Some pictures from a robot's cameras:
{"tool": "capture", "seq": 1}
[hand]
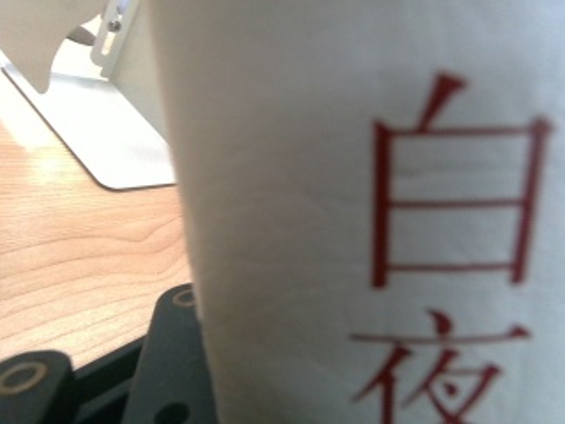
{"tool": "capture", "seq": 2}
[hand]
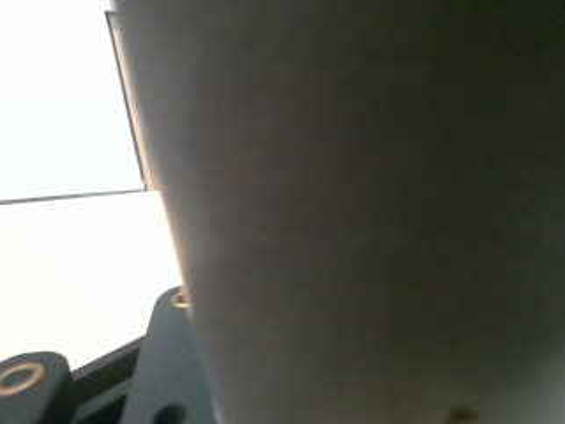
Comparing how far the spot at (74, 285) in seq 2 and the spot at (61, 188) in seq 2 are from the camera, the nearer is the spot at (74, 285) in seq 2.
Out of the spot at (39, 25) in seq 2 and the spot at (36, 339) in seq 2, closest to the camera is the spot at (36, 339) in seq 2.
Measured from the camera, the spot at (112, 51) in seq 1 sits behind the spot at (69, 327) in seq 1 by 15.5 centimetres.
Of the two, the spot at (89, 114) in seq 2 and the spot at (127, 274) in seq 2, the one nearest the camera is the spot at (127, 274) in seq 2.
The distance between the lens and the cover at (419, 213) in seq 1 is 4.6 centimetres.
